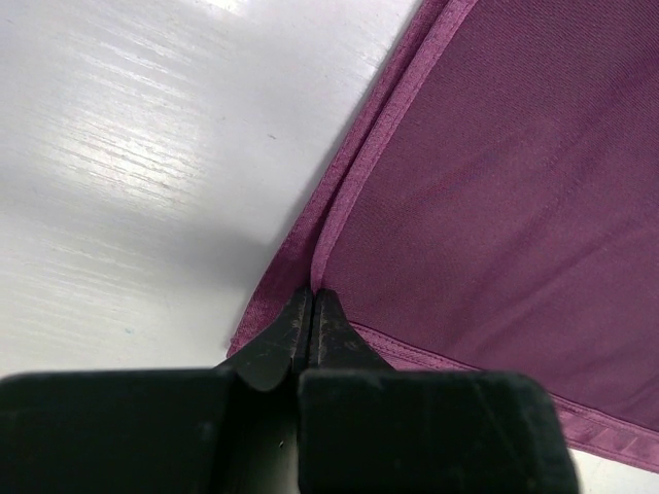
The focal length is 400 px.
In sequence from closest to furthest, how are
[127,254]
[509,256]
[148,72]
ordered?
[148,72], [127,254], [509,256]

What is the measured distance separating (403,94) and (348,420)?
116 millimetres

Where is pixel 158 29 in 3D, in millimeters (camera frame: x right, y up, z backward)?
(-48, 62, -110)

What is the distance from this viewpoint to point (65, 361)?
155mm

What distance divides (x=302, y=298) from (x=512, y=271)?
0.093 metres

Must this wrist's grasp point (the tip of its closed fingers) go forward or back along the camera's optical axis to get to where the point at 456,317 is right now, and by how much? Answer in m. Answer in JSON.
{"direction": "forward", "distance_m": 0.022}

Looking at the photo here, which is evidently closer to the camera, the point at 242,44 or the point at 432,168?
the point at 242,44

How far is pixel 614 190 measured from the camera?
0.156m

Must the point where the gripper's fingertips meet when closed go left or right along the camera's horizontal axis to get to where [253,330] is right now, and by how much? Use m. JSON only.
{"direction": "left", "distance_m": 0.025}

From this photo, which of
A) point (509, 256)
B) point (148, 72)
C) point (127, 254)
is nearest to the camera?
point (148, 72)

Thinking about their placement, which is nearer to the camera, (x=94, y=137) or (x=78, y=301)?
(x=94, y=137)

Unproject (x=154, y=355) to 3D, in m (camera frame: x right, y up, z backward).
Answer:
(-0.071, -0.041, -0.160)

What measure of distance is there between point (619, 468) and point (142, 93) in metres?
0.339

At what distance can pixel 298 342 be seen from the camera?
3.66 inches

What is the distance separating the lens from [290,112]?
0.412 feet

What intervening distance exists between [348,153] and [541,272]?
0.100 m

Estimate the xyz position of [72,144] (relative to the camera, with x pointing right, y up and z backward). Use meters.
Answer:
(-0.078, 0.033, -0.120)

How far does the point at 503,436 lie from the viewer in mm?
30

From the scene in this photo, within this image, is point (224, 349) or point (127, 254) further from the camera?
point (224, 349)

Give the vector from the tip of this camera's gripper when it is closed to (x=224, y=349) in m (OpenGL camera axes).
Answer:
(-0.038, -0.023, -0.015)

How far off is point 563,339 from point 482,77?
0.131 m

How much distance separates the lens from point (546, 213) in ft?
0.512

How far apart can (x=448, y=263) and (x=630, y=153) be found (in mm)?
79

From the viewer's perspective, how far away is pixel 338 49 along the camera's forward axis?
11.9cm

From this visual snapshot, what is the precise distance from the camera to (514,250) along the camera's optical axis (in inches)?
6.37

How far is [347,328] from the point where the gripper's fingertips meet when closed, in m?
0.049

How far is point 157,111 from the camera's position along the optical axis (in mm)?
120
